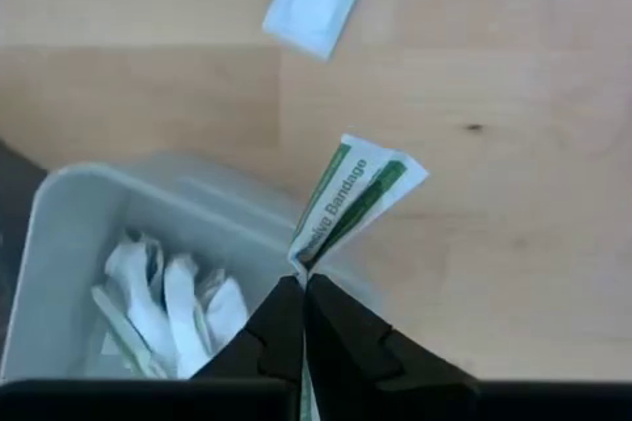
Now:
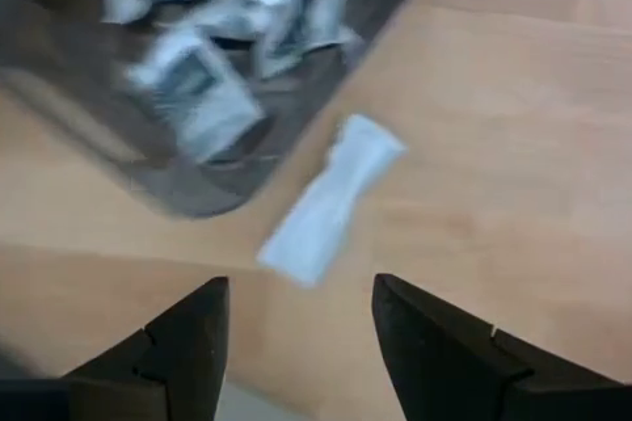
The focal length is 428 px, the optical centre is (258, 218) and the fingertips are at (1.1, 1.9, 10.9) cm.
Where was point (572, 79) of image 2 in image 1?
out of view
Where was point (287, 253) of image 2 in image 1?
[297, 15]
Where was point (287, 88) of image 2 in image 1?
out of view
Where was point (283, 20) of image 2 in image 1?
out of view
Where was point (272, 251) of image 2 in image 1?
[279, 14]
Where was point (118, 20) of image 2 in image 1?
out of view
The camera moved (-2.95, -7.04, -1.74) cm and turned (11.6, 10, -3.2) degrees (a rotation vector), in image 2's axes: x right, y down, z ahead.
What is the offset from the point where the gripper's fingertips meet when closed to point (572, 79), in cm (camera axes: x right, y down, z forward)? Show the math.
Match in image 1: out of view, so can't triangulate
Estimated depth: about 21.4 cm
Right of the camera: about 15.9 cm
Down from the camera: about -7.1 cm
Offset = (right, down, depth) - fingertips = (15.9, -7.1, 21.4) - (1.1, 1.9, 10.9) = (14.8, -9.0, 10.5) cm
Is that point where the fingertips would close? no
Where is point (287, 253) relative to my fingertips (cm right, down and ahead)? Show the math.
Match in image 1: (297, 15)
Lens distortion: small
Without the rotation = (297, 15) rotated by (-11.6, -10, 3.2) degrees = (230, 114)
Disparity in y = 114 - 253 = -139 px
Pixels from centre = 114 - 218 = -104 px
Depth = (focal length * move down - pixels from centre * move ahead) / disparity = (428 * (-7.04) - (-104) * (-1.74)) / (-139) = (-3013.12 - 180.96) / (-139) = -3194.08 / (-139) = 23.0 cm
Right of the camera = (x - centre x) * depth / focal length = (287 - 258) * 23.0 / 428 = 1.6 cm
Down from the camera = (y - centre y) * depth / focal length = (253 - 218) * 23.0 / 428 = 1.9 cm
Offset = (right, down, depth) - fingertips = (1.6, 1.9, 23.0) - (1.1, 1.9, 10.9) = (0.5, 0.0, 12.1) cm
Is that point where the fingertips would close? no
